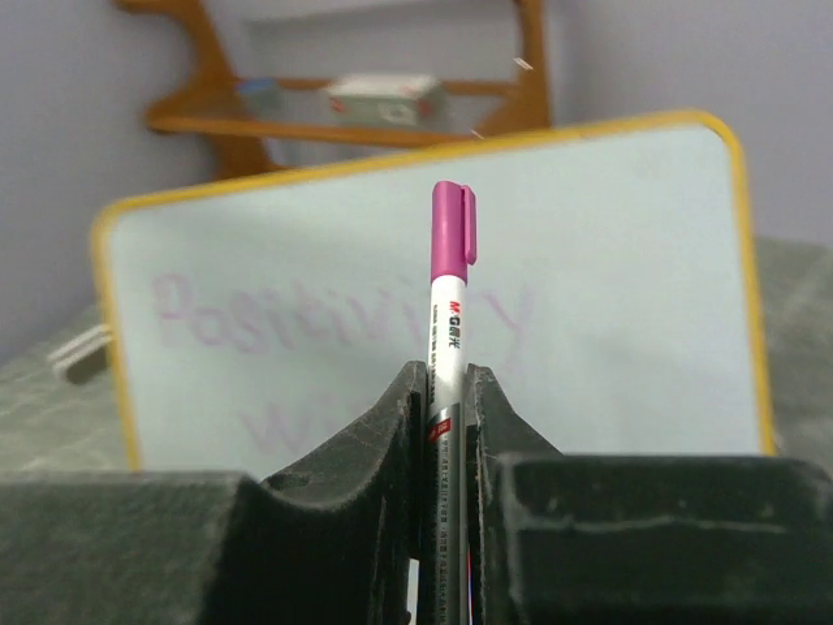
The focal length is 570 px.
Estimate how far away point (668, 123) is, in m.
0.281
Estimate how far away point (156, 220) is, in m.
0.308
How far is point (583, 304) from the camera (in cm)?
28.9
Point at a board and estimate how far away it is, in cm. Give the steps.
Position in the image: (262, 272)
Edges: (113, 350), (756, 278)
Apparent size = √((756 − 113)² + (350 − 278)²) = 647 px
Real size ≈ 34.7 cm
Distance = focal length × real size ÷ apparent size = 570 × 34.7 ÷ 647 = 30.6 cm
